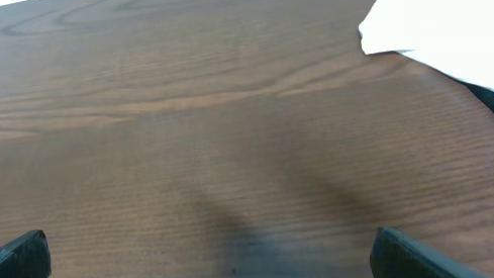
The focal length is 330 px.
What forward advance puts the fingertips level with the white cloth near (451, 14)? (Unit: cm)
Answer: 27.6
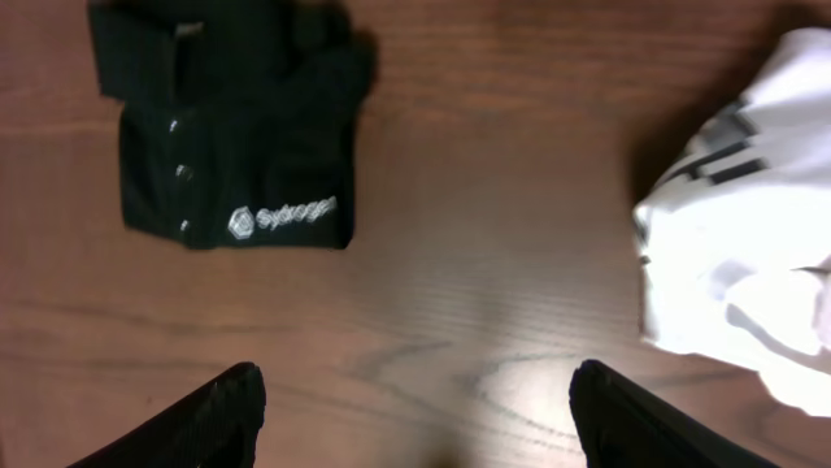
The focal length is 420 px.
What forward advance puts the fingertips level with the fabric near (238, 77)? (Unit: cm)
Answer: 26.2
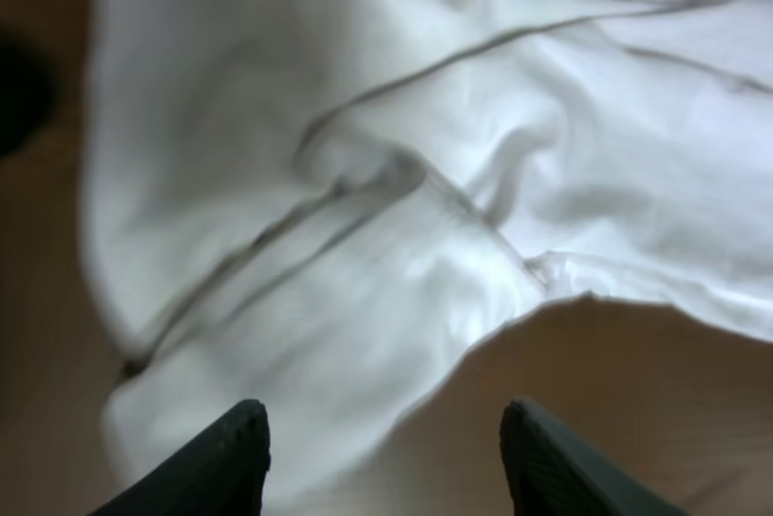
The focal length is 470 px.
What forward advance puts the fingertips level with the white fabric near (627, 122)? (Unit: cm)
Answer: 18.8
